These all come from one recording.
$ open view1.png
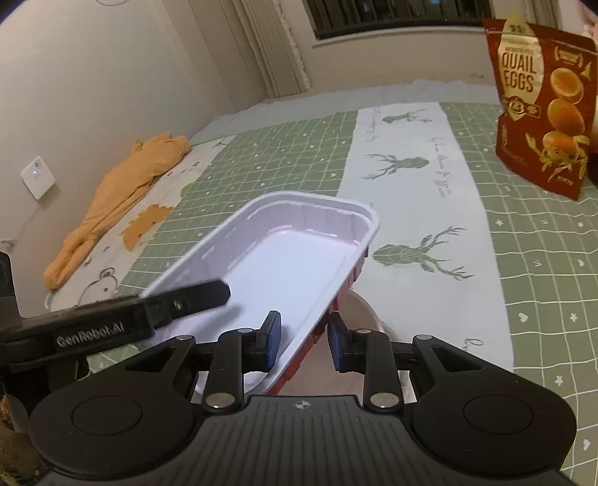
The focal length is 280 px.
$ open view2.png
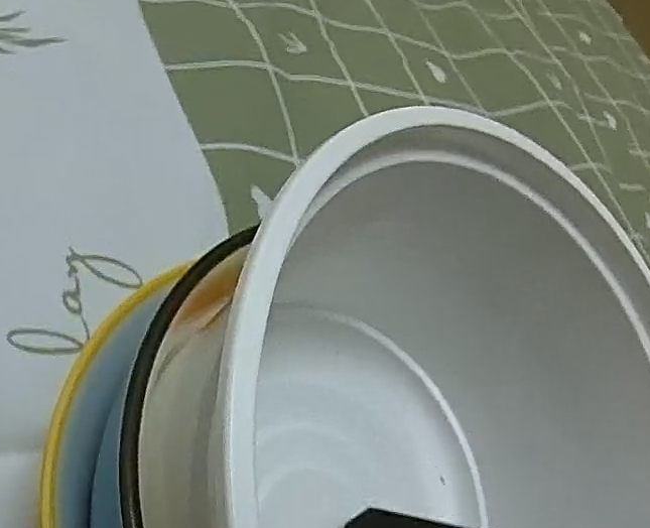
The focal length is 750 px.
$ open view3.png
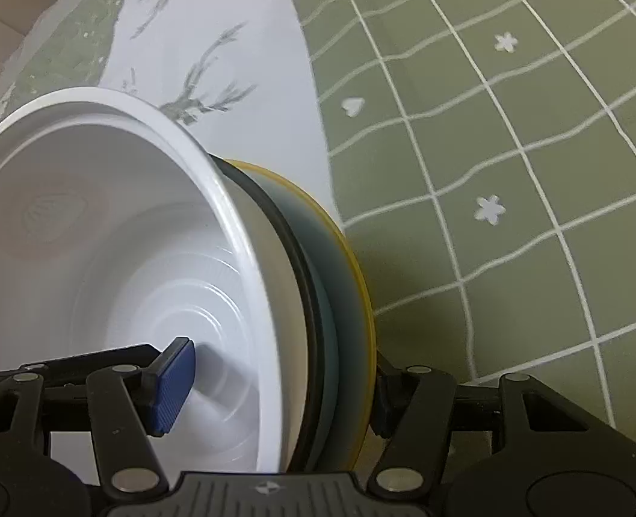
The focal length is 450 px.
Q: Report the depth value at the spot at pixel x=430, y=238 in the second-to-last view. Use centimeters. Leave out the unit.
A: 16.9
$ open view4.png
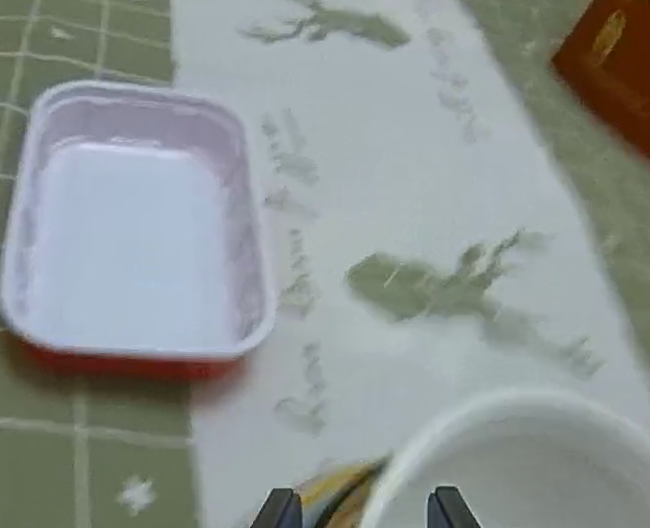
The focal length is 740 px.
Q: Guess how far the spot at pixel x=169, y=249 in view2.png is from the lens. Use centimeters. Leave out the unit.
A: 24.9
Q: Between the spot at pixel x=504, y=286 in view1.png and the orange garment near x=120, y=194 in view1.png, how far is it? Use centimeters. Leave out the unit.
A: 127.0
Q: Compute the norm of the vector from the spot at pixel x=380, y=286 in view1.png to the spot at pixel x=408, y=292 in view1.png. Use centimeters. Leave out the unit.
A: 4.4
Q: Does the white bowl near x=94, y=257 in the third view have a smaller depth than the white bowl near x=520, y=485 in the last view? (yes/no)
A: Yes
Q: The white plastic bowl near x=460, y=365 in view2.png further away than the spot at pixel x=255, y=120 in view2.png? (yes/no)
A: No
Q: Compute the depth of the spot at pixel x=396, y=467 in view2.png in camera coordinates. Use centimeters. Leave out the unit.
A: 18.0
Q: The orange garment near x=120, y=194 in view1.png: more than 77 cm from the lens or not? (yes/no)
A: Yes
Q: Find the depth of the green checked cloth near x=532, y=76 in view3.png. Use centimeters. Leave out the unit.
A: 19.9
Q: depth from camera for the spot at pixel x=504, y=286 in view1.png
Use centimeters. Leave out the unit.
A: 32.5
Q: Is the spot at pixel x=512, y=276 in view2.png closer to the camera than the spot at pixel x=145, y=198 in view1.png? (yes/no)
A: Yes
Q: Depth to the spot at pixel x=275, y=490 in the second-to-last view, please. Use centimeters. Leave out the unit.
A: 5.5
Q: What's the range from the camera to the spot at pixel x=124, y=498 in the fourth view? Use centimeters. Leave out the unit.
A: 27.3
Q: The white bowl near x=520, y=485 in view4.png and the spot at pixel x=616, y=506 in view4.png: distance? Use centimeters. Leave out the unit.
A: 3.4
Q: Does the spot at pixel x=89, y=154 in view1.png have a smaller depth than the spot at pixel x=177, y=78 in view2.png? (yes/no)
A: No
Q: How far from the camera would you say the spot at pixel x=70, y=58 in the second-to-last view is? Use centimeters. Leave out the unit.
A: 69.1
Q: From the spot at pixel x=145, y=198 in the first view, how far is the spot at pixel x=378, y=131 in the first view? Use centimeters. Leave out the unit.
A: 89.5
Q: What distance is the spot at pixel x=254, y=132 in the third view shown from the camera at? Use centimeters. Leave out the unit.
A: 30.3
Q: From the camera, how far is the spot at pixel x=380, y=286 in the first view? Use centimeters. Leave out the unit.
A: 40.3
